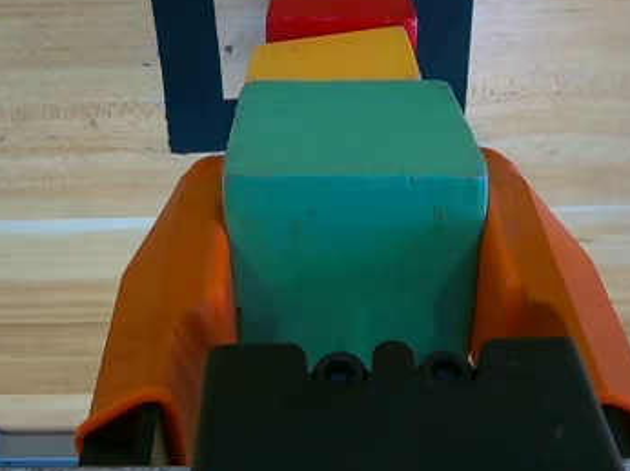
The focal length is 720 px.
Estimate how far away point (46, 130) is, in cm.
25.1
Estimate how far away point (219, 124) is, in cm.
24.8
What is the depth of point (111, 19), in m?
0.231
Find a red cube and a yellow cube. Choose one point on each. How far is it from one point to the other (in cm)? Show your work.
Red cube: pixel (343, 6), depth ≈ 19.7 cm
Yellow cube: pixel (335, 55), depth ≈ 16.8 cm
Offset in the image plane ≈ 1.7 cm
Depth offset = 19.7 − 16.8 = 2.9 cm
Straight-line distance = √(offset in the image plane² + depth offset²) = √(1.7² + 2.9²) = 3.4 cm
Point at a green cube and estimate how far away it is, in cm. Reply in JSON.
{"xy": [352, 215], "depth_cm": 11.3}
